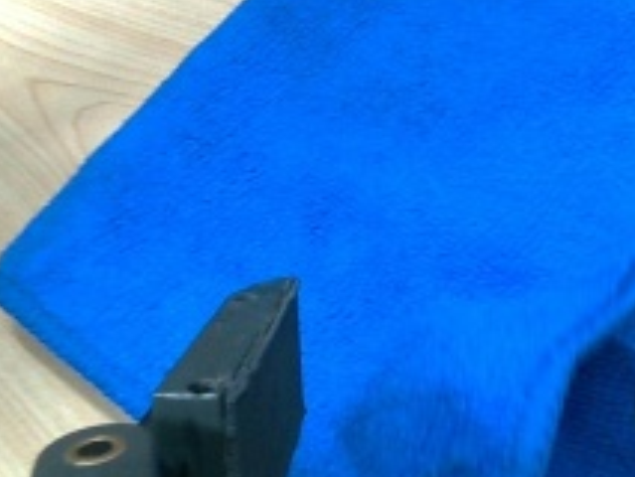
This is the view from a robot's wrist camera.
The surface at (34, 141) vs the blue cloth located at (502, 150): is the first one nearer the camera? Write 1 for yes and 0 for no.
0
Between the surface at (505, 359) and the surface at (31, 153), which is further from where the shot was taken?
the surface at (31, 153)
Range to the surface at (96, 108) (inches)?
8.4 inches, roughly.
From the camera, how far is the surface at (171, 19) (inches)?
Roughly 8.9 inches.
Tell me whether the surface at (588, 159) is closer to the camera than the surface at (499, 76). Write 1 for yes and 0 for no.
1
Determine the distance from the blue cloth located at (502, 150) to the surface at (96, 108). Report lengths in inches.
About 5.1 inches.
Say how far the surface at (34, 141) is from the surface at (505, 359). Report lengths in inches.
They're about 6.7 inches apart.
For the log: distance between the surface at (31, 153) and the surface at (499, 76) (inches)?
They're about 5.6 inches apart.
